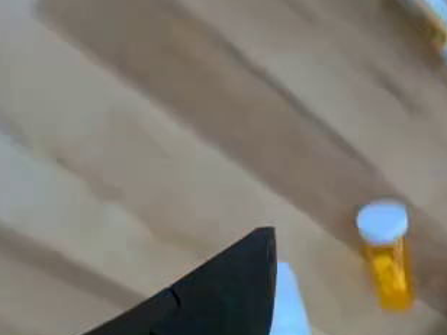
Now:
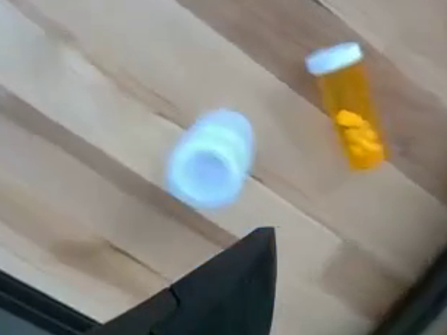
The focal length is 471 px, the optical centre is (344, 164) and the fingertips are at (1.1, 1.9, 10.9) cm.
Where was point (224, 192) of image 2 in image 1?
out of view
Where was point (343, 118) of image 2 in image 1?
[378, 262]
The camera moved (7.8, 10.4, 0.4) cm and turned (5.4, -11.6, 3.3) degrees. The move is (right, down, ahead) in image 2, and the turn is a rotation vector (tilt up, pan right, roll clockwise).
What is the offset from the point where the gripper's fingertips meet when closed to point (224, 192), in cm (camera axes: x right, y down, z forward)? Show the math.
Match in image 1: out of view, so can't triangulate
Estimated depth ~ 19.8 cm
Right of the camera = (x - centre x) * depth / focal length = (224 - 344) * 19.8 / 471 = -5.0 cm
Down from the camera = (y - centre y) * depth / focal length = (192 - 164) * 19.8 / 471 = 1.2 cm
Offset = (right, down, depth) - fingertips = (-5.0, 1.2, 19.8) - (1.1, 1.9, 10.9) = (-6.1, -0.7, 8.9) cm
Would the fingertips close on that exact spot? no
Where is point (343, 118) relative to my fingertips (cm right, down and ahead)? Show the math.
Match in image 1: (378, 262)
Lens distortion: small
Corrected for the turn = (378, 262) rotated by (-5.4, 11.6, -3.3) degrees = (486, 309)
Disparity in y = 309 - 118 = 191 px
Pixels from centre = 309 - 164 = 145 px
Depth = (focal length * move down - pixels from centre * move ahead) / disparity = (471 * 10.4 - 145 * 0.4) / 191 = (4898.4 - 58) / 191 = 4840.4 / 191 = 25.3 cm
Right of the camera = (x - centre x) * depth / focal length = (343 - 344) * 25.3 / 471 = -0.1 cm
Down from the camera = (y - centre y) * depth / focal length = (118 - 164) * 25.3 / 471 = -2.5 cm
Offset = (right, down, depth) - fingertips = (-0.1, -2.5, 25.3) - (1.1, 1.9, 10.9) = (-1.2, -4.4, 14.4) cm
Would the fingertips close on that exact spot? no
